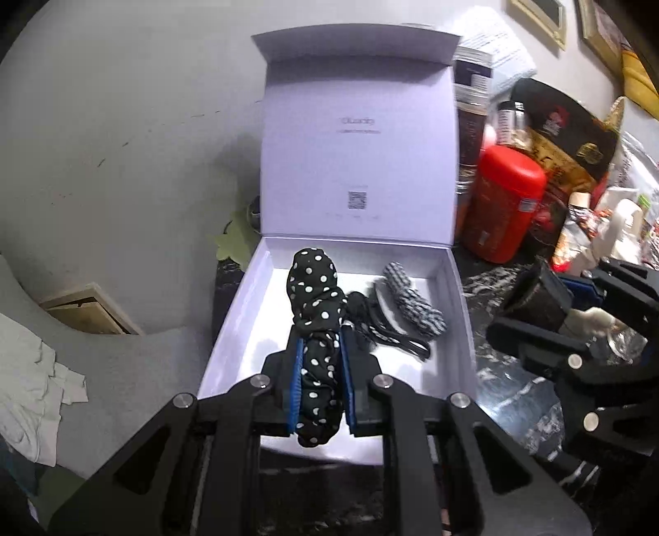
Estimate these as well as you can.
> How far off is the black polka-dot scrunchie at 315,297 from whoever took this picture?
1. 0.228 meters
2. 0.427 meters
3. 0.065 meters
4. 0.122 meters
4. 0.122 meters
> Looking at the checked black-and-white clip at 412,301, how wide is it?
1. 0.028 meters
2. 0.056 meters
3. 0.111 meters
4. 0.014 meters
1. 0.028 meters
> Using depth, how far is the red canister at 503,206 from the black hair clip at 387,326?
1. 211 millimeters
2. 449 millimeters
1. 211 millimeters
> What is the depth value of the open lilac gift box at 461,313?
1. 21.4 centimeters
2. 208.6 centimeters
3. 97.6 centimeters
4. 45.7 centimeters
1. 21.4 centimeters
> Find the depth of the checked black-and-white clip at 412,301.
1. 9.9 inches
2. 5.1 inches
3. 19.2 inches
1. 9.9 inches
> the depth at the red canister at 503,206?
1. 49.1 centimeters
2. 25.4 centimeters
2. 25.4 centimeters
